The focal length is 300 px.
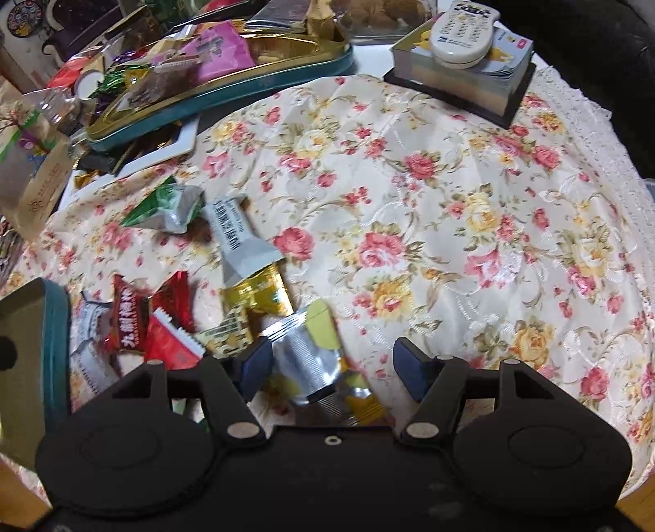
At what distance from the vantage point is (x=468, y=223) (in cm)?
19.0

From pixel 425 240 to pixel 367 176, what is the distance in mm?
64

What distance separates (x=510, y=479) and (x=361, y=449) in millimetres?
30

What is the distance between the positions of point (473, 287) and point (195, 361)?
0.553 feet

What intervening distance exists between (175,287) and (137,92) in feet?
0.621

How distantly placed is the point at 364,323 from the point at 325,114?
0.572ft

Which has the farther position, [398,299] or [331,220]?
[331,220]

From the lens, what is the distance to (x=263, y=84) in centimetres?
24.5

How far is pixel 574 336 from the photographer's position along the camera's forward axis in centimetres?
14.8

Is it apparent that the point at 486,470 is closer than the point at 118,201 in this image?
Yes

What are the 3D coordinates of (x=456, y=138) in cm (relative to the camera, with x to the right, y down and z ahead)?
(9.6, -10.3, 21.4)

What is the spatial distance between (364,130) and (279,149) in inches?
2.78

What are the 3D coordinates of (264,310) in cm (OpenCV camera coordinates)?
(-4.3, 2.5, 17.9)

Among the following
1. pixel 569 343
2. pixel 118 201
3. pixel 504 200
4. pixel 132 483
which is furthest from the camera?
pixel 118 201

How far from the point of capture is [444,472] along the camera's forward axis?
0.044 meters

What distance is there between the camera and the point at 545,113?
0.695 feet

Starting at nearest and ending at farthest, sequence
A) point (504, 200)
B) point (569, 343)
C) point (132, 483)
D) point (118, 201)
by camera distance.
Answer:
point (132, 483) < point (569, 343) < point (504, 200) < point (118, 201)

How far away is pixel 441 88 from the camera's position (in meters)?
0.234

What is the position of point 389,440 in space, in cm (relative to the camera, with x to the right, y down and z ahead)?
(1.1, 3.5, 5.5)

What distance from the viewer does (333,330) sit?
165 mm

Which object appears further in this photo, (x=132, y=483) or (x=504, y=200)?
(x=504, y=200)

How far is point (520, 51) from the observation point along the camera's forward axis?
8.07 inches

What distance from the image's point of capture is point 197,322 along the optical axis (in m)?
0.195
